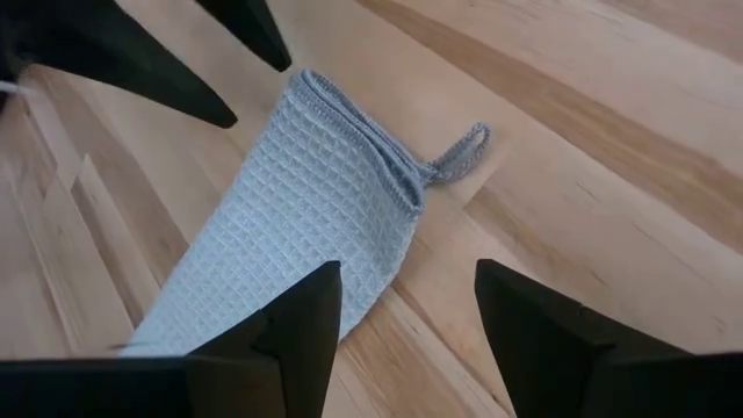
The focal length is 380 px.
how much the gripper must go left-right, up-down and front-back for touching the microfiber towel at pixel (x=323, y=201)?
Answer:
Left: 37 millimetres, up: 1 millimetre and forward: 64 millimetres.
